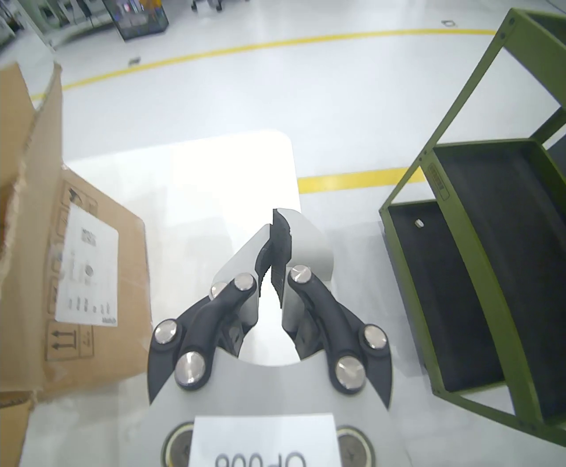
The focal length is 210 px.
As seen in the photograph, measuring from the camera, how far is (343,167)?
1155 millimetres

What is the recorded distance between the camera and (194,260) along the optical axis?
0.334m

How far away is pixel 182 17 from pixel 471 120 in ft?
10.247

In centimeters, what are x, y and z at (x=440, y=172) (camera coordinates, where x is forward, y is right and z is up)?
(54.1, 44.2, 13.8)

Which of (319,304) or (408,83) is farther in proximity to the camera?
(408,83)

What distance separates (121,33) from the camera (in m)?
2.101

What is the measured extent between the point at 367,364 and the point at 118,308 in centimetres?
29.3

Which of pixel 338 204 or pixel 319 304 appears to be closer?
pixel 319 304

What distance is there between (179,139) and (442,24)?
2762mm

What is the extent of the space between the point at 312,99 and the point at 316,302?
168.5cm

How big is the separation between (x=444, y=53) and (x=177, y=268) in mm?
2580

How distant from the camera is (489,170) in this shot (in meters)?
0.555

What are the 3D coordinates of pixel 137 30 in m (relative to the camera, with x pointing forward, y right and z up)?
(2.100, -1.483, 2.084)

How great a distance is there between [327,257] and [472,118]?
1936 mm

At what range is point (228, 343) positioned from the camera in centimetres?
7.6

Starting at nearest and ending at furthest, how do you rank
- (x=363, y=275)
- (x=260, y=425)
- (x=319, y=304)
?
(x=260, y=425)
(x=319, y=304)
(x=363, y=275)

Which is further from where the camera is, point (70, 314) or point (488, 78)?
point (488, 78)

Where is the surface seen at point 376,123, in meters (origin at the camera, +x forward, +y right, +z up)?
(1.307, 0.639, 0.636)

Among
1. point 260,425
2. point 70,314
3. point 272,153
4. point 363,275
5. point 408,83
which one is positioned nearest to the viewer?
point 260,425

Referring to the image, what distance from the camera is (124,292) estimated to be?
0.269 metres

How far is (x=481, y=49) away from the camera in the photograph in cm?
164.7

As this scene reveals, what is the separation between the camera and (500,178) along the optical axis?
1.780 feet

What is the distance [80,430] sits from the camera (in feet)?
0.817
